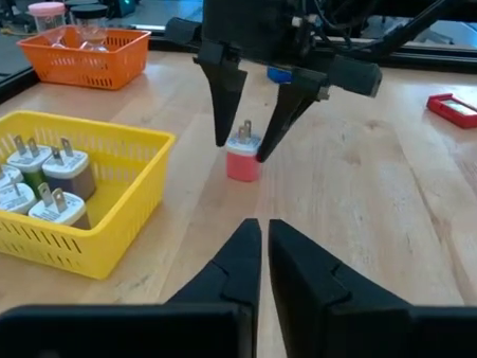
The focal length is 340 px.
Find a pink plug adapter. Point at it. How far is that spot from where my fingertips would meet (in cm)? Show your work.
Where the fingertips would meet: at (261, 231), depth ≈ 11.0 cm
Pink plug adapter: at (242, 144), depth ≈ 30.1 cm
Ahead = object depth − fingertip depth = 30.1 − 11.0 = 19.1 cm
Right of the fingertips ≈ 0.1 cm
Down from the fingertips ≈ -4.2 cm
Distance = √(ahead² + right² + down²) = √(19.1² + 0.1² + (-4.2)²) = 19.6 cm
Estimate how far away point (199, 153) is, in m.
0.35
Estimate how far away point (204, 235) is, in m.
0.26
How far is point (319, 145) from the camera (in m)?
0.36
